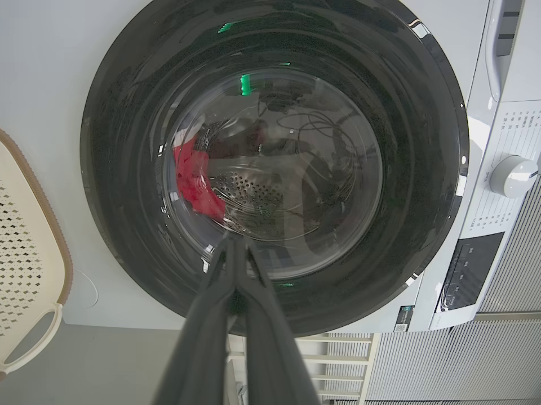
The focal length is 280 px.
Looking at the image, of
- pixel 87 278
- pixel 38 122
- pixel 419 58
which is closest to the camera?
pixel 419 58

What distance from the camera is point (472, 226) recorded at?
39.6cm

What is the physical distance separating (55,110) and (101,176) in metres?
0.104

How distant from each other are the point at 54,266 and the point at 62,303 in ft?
0.187

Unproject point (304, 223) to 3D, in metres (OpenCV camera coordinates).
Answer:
(0.051, 0.032, 0.431)

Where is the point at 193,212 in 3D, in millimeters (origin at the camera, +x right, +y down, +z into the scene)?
(-120, 16, 428)

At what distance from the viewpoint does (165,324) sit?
1.633 ft

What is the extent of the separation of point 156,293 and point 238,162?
0.226 metres

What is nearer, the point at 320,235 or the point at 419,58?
the point at 419,58

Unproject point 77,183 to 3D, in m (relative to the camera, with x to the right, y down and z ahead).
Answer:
(-0.273, -0.027, 0.367)

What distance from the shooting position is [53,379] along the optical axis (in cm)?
50.0

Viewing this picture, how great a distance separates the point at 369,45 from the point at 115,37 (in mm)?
262

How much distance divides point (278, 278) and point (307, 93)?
0.846 ft

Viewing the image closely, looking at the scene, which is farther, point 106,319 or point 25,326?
point 106,319

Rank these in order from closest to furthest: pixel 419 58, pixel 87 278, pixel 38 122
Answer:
pixel 419 58 < pixel 38 122 < pixel 87 278

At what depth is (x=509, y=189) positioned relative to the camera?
355 mm

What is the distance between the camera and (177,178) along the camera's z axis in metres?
0.383

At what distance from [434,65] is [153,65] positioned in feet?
0.887

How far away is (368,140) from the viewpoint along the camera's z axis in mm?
341

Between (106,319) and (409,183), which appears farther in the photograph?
(106,319)

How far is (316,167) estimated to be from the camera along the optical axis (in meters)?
0.393

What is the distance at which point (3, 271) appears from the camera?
37.0cm

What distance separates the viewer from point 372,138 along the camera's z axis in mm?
335
